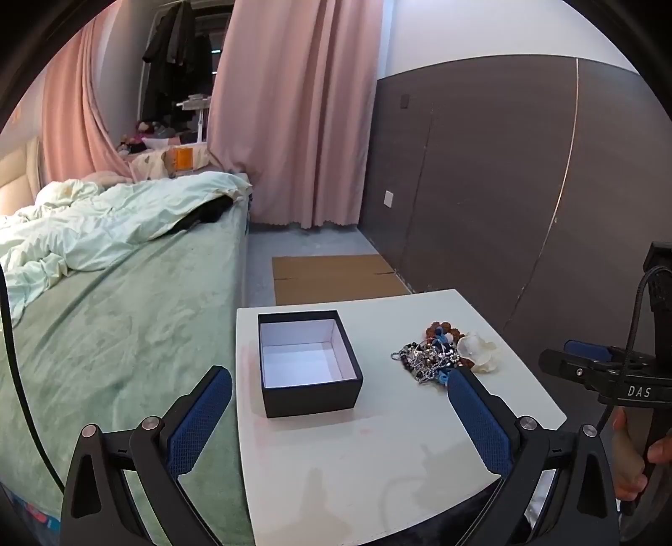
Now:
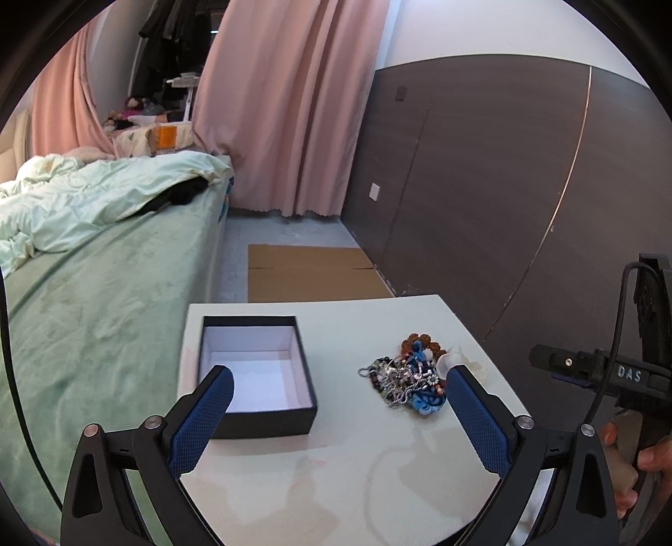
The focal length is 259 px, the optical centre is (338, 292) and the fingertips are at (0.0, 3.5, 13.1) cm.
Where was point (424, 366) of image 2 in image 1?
[447, 347]
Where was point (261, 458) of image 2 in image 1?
[313, 430]
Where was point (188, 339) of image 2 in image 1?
[241, 338]
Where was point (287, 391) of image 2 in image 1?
[332, 374]
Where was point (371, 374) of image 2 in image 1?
[402, 357]
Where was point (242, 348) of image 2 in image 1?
[290, 341]
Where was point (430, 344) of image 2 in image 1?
[450, 330]
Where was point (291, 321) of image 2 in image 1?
[333, 314]
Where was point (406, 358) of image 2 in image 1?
[431, 341]
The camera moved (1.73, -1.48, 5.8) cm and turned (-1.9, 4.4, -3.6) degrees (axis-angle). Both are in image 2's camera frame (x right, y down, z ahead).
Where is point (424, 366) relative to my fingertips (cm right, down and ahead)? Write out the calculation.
Same point in image 1: (447, 347)
Lens distortion: small
With the camera's turn undone = (447, 347) rotated by (1.9, -4.4, 3.6) degrees = (420, 343)
Disparity in y = 343 - 366 = -23 px
Pixels from centre = 343 - 292 = 51 px
Depth = (focal length · move down - pixels from centre · move ahead) / disparity = (259 · (-1.48) - 51 · 5.8) / (-23) = (-383.32 - 295.8) / (-23) = -679.12 / (-23) = 29.5 cm
Right of the camera ≈ 10.6 cm
Down from the camera ≈ 9.1 cm
Offset = (right, down, depth) - fingertips = (10.6, 9.1, 29.5) - (0.0, 3.5, 13.1) = (10.6, 5.6, 16.4) cm
Is that point where the fingertips would close? no
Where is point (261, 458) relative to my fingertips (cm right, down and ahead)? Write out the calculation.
Same point in image 1: (313, 430)
Lens distortion: too large to triangulate
Estimated depth ≈ 19.7 cm
Right of the camera ≈ -7.1 cm
Down from the camera ≈ 15.4 cm
Offset = (right, down, depth) - fingertips = (-7.1, 15.4, 19.7) - (0.0, 3.5, 13.1) = (-7.1, 11.9, 6.6) cm
Is that point where the fingertips would close? no
